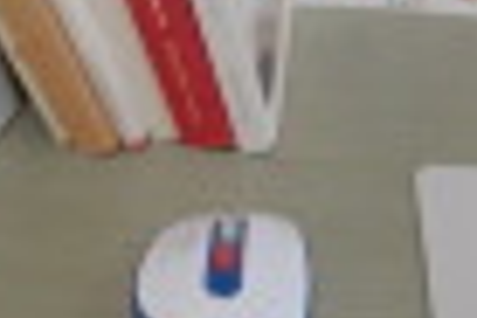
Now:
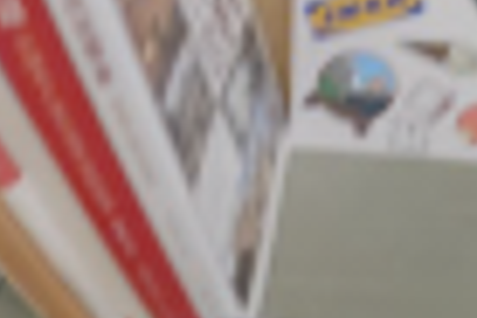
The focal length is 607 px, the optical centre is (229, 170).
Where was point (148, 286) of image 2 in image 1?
[174, 71]
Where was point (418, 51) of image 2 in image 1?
out of view
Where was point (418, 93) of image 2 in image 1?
out of view
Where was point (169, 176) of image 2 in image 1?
out of view
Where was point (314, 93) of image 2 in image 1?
out of view
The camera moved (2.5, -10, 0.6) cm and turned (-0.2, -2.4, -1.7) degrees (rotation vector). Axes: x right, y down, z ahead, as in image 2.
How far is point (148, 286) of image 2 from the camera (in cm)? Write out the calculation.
Match in image 1: (174, 71)
Lens distortion: small
Without the rotation = (174, 71) rotated by (0.2, 2.4, 1.7) degrees = (203, 68)
Disparity in y = 68 − 286 = -218 px
Pixels from centre = 68 − 170 = -102 px
Depth = (focal length × move down − pixels from centre × move ahead) ÷ disparity = (607 × (-10) − (-102) × 0.6) ÷ (-218) = (-6070 − (-61.2)) ÷ (-218) = -6008.8 ÷ (-218) = 27.6 cm
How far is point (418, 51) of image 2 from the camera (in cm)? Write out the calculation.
Match in image 1: out of view, so can't triangulate
Estimated depth ≈ 35.2 cm
